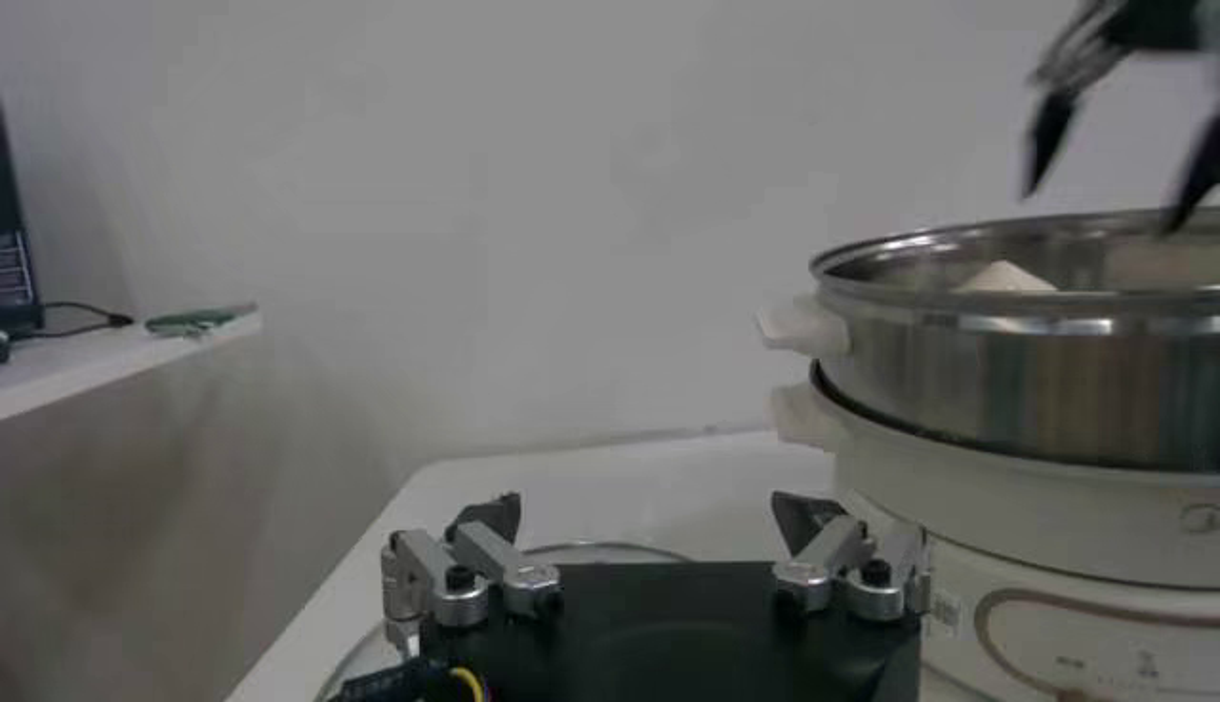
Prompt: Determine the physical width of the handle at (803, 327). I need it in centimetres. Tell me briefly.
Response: A gripper closing on the handle at (803, 327) needs an opening of about 4.4 centimetres.

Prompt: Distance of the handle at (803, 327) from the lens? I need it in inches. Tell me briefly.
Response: The depth of the handle at (803, 327) is 13.9 inches.

